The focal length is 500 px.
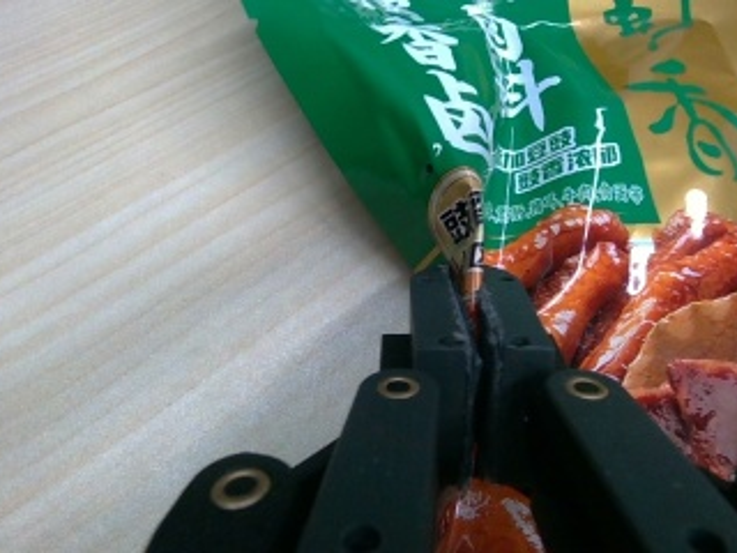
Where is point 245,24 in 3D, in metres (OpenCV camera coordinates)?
(-0.038, -0.080, 0.162)

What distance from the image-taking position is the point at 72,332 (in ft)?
0.39

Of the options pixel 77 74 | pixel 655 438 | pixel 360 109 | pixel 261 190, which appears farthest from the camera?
pixel 77 74

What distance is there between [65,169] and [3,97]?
0.03 meters

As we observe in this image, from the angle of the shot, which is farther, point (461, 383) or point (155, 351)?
point (155, 351)

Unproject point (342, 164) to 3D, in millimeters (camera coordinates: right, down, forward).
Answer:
(-6, -25, 114)

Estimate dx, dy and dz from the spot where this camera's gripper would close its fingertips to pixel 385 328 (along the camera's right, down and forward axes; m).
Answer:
(-0.017, 0.004, 0.004)

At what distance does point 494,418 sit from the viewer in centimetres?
7.6

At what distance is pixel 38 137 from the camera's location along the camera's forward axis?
0.475ft

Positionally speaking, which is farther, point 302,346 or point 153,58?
point 153,58

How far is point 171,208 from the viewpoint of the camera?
13.3 cm

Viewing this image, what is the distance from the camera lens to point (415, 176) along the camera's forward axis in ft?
0.32

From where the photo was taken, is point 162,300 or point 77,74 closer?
point 162,300

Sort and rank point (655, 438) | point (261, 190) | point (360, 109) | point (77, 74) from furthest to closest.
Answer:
point (77, 74), point (261, 190), point (360, 109), point (655, 438)

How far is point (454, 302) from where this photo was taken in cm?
8.6

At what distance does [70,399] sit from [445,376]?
8.5 centimetres

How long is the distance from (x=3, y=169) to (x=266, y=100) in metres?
0.07

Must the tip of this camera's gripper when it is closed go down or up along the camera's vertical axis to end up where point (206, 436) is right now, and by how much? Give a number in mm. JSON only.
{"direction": "down", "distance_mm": 26}

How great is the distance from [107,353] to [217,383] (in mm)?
26

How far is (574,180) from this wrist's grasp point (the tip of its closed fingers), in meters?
0.04

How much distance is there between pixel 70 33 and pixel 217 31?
0.04 metres

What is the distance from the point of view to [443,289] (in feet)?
0.30

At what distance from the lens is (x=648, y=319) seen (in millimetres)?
101

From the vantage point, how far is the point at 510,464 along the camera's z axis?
0.08 meters

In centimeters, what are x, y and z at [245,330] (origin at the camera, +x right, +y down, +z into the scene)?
(-2.8, 1.2, 11.8)

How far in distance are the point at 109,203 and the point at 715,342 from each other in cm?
14.7

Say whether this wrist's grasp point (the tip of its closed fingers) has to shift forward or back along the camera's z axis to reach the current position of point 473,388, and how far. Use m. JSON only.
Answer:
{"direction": "back", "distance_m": 0.035}
